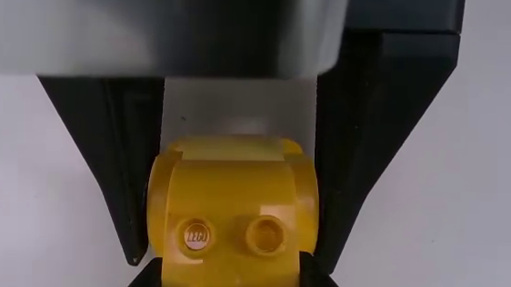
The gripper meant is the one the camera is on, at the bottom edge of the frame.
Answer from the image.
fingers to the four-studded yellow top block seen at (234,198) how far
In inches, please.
I estimate 0.9 in.

